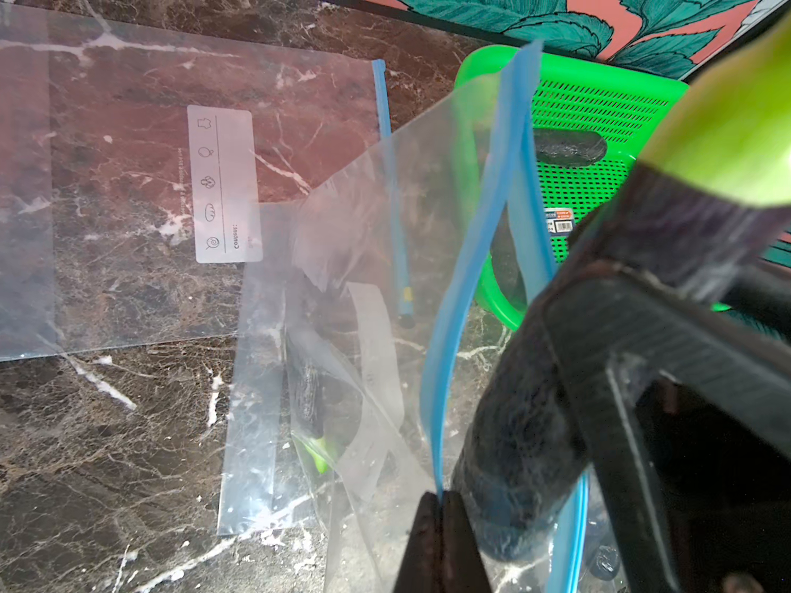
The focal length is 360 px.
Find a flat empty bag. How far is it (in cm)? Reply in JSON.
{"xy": [133, 192], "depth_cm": 30.3}
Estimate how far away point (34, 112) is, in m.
0.286
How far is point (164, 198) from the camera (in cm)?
31.1
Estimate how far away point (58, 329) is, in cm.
27.2
